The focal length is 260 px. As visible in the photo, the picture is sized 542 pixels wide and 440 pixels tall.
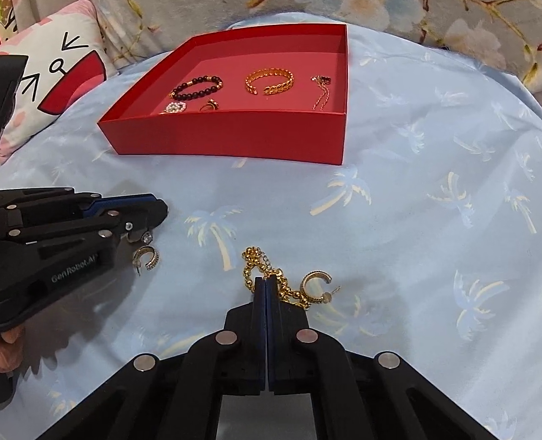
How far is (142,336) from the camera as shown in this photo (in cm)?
12.2

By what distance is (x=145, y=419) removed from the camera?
0.155 feet

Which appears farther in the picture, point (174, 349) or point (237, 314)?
point (174, 349)

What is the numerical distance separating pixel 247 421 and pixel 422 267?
0.124 metres

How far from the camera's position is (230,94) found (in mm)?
283

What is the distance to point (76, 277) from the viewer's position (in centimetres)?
8.5

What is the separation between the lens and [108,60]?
46.5cm

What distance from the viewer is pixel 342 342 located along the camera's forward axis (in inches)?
4.44

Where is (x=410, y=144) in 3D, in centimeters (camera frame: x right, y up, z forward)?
(12.6, 6.8, 20.5)

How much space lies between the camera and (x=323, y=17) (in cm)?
34.2

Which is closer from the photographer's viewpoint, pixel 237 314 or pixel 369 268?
pixel 237 314

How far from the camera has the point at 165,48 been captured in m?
0.478

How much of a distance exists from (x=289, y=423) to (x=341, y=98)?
27.4cm

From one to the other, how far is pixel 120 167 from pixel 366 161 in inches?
9.22

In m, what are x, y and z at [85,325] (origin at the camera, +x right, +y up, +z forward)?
(-0.118, -0.068, 0.126)

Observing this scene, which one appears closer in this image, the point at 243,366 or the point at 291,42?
the point at 243,366

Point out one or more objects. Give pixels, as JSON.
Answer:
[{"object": "gold hoop earring", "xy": [146, 256]}, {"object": "cat-face cushion", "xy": [52, 77]}, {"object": "gold bead chain", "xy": [258, 262]}]

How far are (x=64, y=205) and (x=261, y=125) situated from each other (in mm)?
147
